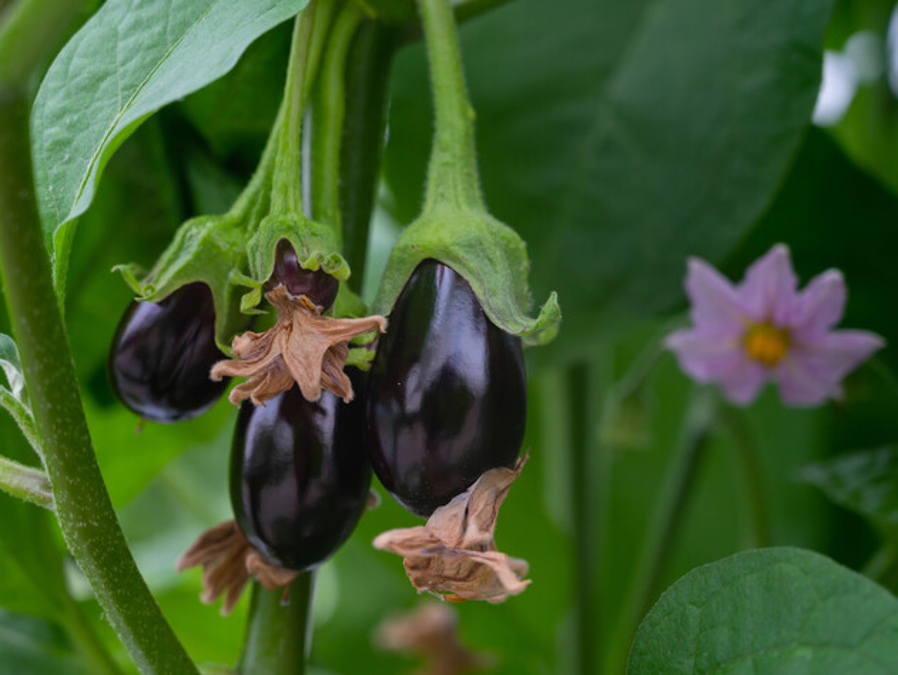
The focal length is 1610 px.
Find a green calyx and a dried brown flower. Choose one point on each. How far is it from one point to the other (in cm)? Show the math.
Green calyx: at (476, 265), depth ≈ 41.4 cm
Dried brown flower: at (294, 352), depth ≈ 39.6 cm
Offset in the image plane ≈ 5.1 cm
Depth offset = 41.4 − 39.6 = 1.8 cm
Distance = √(offset in the image plane² + depth offset²) = √(5.1² + 1.8²) = 5.4 cm
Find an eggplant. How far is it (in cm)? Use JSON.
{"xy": [444, 392], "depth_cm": 39.0}
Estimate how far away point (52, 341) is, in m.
0.37
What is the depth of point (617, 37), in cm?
58.6
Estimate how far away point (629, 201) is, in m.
0.58
